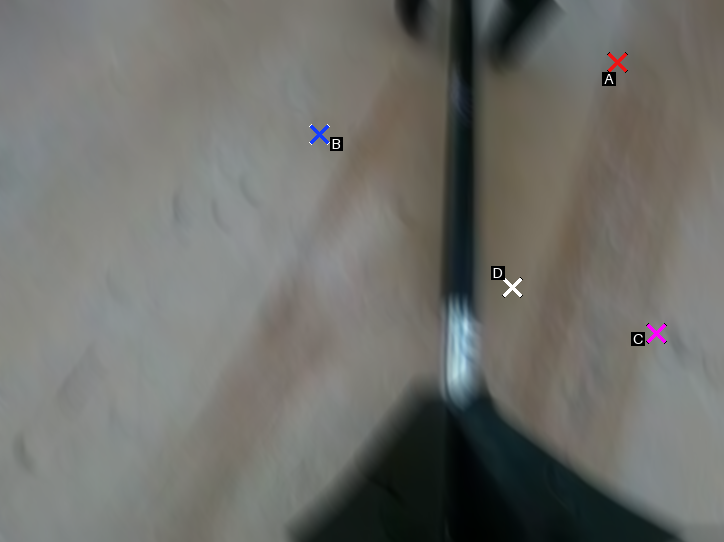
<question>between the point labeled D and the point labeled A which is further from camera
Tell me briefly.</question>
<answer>Farther: the point labeled A</answer>
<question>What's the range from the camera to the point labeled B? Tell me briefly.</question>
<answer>Depth: 14.0 centimetres.</answer>
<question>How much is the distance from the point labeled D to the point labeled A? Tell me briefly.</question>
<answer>Roughly 7.4 centimetres in a straight line.</answer>
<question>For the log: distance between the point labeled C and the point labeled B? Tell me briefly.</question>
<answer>roughly 8.5 centimetres</answer>
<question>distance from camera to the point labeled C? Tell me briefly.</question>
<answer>It's about 13.0 centimetres away.</answer>
